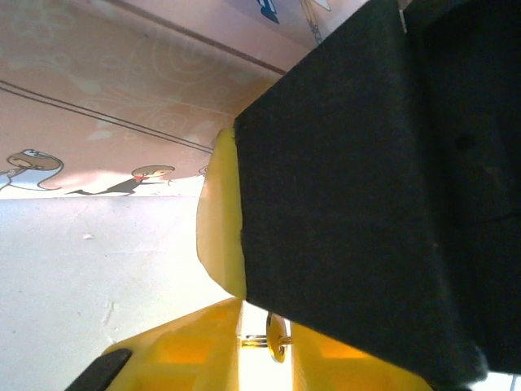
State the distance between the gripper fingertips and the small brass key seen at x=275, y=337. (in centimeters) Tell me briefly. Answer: The distance separating the small brass key seen at x=275, y=337 from the fingertips is 0.8 cm.
